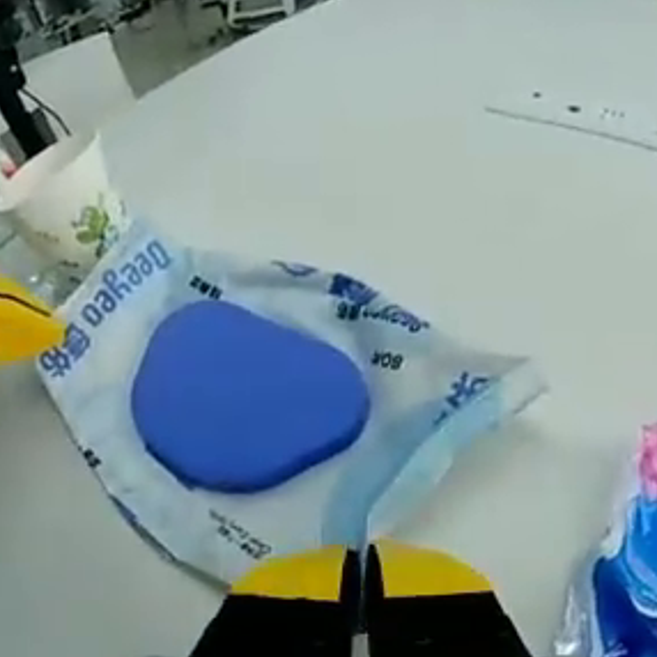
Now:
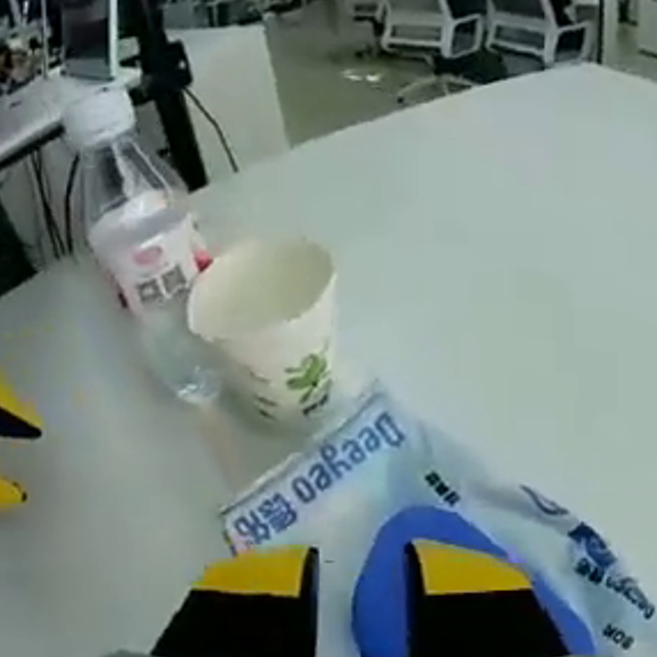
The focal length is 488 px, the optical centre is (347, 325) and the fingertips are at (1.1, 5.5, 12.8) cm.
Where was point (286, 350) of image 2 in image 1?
[64, 204]
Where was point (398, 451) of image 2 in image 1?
[168, 270]
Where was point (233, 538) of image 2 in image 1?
[44, 376]
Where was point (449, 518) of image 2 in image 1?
[213, 307]
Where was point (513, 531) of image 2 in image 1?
[274, 303]
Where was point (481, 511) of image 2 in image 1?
[241, 294]
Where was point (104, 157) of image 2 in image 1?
out of view
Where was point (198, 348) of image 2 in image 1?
[18, 245]
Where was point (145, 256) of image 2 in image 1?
out of view
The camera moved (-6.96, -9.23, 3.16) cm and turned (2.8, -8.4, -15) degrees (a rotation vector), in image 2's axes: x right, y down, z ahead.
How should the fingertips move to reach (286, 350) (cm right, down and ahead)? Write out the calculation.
Match in image 1: (64, 204)
Lens distortion: too large to triangulate
Estimated depth ≈ 20.2 cm
Right of the camera = (x - centre x) · depth / focal length = (286 - 347) · 20.2 / 488 = -2.5 cm
Down from the camera = (y - centre y) · depth / focal length = (350 - 325) · 20.2 / 488 = 1.0 cm
From the fingertips = (right, down, depth) - fingertips = (-2.5, 1.0, 20.2) - (1.1, 5.5, 12.8) = (-3.6, -4.5, 7.4) cm
Between the fingers? no
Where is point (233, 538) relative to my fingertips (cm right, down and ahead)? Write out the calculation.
Match in image 1: (44, 376)
Lens distortion: too large to triangulate
Estimated depth ≈ 19.6 cm
Right of the camera ≈ -5.0 cm
Down from the camera ≈ 9.4 cm
From the fingertips = (right, down, depth) - fingertips = (-5.0, 9.4, 19.6) - (1.1, 5.5, 12.8) = (-6.1, 3.9, 6.8) cm
Between the fingers? no
